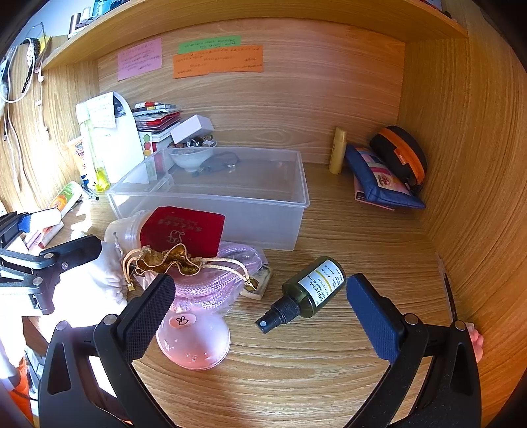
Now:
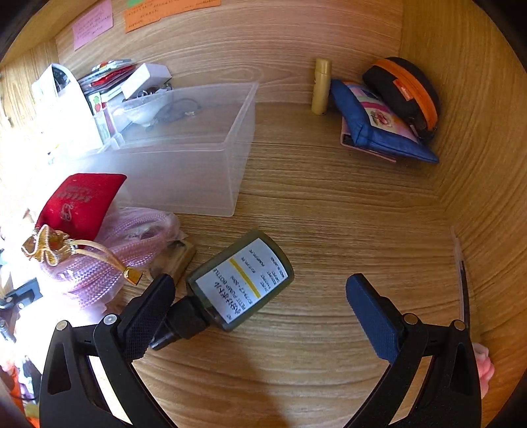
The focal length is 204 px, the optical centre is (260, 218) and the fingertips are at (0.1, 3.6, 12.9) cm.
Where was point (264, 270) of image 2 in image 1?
[333, 275]
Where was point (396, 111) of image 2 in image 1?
[395, 173]
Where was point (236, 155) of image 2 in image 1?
[300, 209]
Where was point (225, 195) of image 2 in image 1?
[293, 236]
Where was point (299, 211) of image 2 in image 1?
[335, 247]
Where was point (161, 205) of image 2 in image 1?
[236, 241]
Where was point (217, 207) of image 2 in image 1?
[282, 244]
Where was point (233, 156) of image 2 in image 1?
[300, 210]
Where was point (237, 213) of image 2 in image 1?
[296, 249]
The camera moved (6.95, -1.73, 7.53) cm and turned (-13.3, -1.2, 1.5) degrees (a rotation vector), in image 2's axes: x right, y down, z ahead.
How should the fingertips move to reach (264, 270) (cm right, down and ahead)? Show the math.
Match in image 1: (333, 275)
Lens distortion: too large to triangulate
Estimated depth ≈ 10.1 cm
Right of the camera = (x - centre x) * depth / focal length = (264 - 260) * 10.1 / 204 = 0.2 cm
Down from the camera = (y - centre y) * depth / focal length = (270 - 218) * 10.1 / 204 = 2.6 cm
From the fingertips = (right, down, depth) - fingertips = (0.2, 2.6, 10.1) - (0.1, 3.6, 12.9) = (0.1, -1.0, -2.8) cm
Would closing now pinch that exact spot? maybe
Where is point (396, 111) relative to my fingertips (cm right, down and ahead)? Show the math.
Match in image 1: (395, 173)
Lens distortion: too large to triangulate
Estimated depth ≈ 18.2 cm
Right of the camera ≈ 16.7 cm
Down from the camera ≈ -13.1 cm
From the fingertips = (right, down, depth) - fingertips = (16.7, -13.1, 18.2) - (0.1, 3.6, 12.9) = (16.6, -16.7, 5.3) cm
Would closing now pinch that exact spot? no
